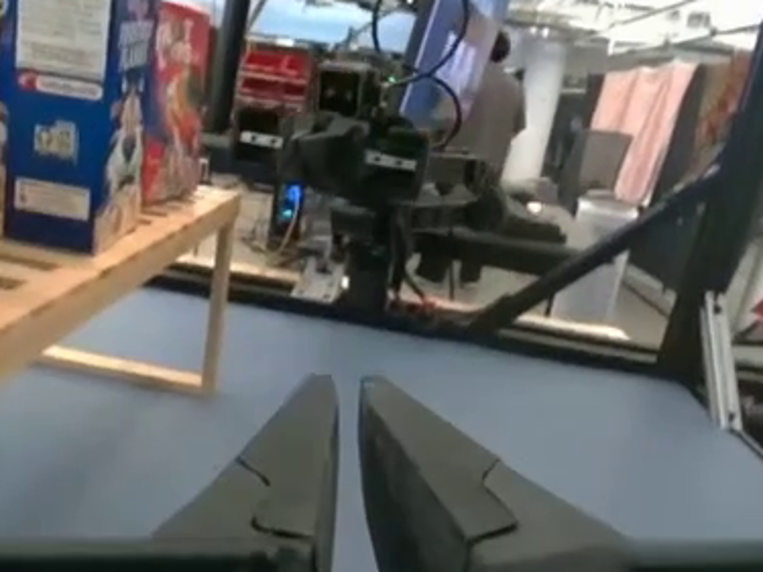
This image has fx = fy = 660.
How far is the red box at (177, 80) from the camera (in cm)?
38.3
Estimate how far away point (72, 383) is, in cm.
52.5
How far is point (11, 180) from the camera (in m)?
0.274
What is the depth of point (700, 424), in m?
0.622
